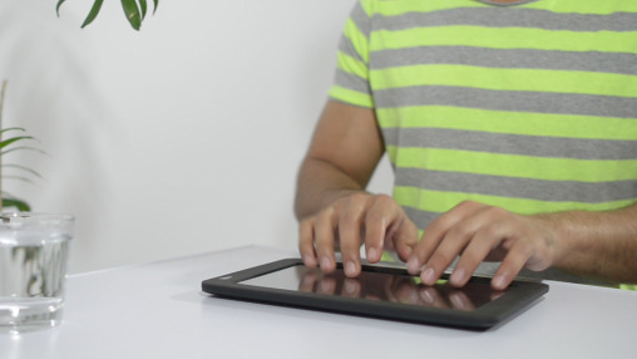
- What's the z-distance of the black tablet from the camera?
Options: 67.0 in | 36.4 in | 19.8 in
- 36.4 in
- The surface at (352, 232) is how far from the camera?
Options: 10.9 in | 17.0 in | 26.6 in | 41.6 in
- 41.6 in
- Is the surface at (357, 208) more remote from the camera than the surface at (24, 301)?
Options: No | Yes
- Yes
- Pick the nearer of the drinking glass and the surface at (395, 234).
Options: the surface at (395, 234) | the drinking glass
- the drinking glass
